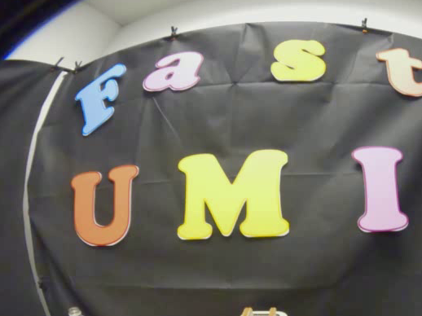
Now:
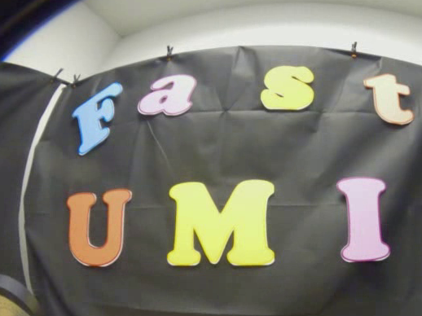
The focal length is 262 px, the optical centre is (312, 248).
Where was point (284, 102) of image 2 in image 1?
[295, 73]
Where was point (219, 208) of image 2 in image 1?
[231, 178]
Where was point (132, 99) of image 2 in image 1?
[136, 78]
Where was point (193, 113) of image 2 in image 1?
[201, 87]
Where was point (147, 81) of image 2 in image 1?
[152, 60]
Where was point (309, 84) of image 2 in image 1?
[320, 56]
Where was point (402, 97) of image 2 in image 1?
[415, 70]
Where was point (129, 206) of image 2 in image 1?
[136, 182]
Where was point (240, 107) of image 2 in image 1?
[250, 80]
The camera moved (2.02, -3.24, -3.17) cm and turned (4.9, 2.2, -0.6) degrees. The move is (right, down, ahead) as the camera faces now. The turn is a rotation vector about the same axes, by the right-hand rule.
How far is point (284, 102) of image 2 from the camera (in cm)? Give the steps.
Match in image 1: (295, 73)
Lens distortion: too large to triangulate
Depth by eye ≈ 84.2 cm
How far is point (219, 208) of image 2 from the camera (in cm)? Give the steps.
Match in image 1: (231, 178)
Lens distortion: too large to triangulate
Depth by eye ≈ 80.9 cm
